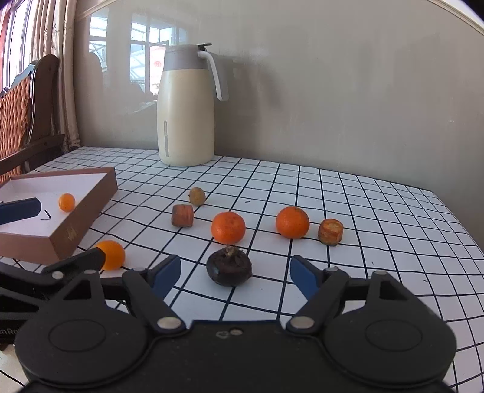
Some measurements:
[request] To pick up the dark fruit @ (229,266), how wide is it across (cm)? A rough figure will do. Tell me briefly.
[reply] Maybe 4 centimetres.
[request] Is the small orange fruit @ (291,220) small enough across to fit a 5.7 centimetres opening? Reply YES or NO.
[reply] YES
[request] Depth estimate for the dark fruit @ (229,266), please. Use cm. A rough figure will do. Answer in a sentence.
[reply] I'd estimate 21 centimetres.
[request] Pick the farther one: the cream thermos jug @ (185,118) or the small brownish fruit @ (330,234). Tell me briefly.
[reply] Probably the cream thermos jug.
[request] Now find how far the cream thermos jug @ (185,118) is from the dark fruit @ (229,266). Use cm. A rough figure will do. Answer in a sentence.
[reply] It comes to 36 centimetres.
